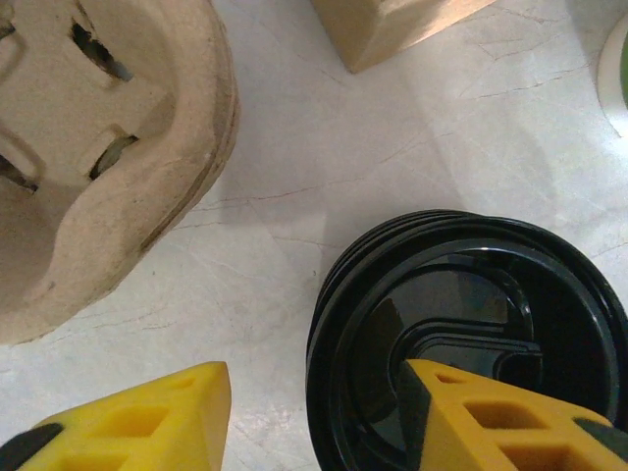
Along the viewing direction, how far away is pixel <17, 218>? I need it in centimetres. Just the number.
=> 11.3
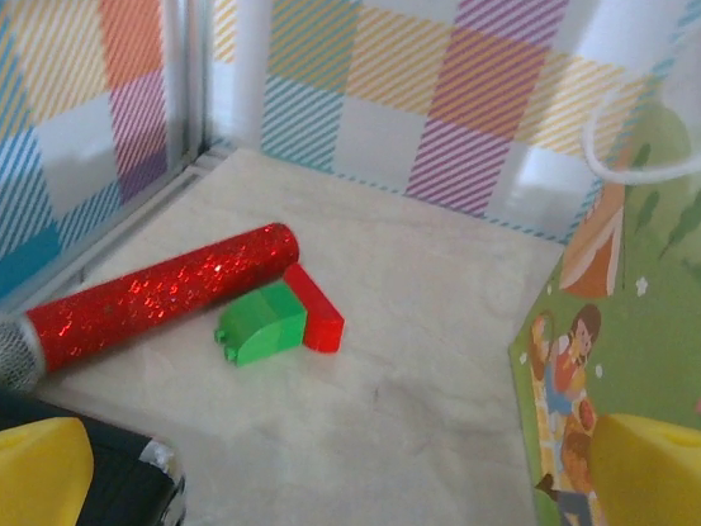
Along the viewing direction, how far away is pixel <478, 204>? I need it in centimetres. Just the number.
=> 54.0
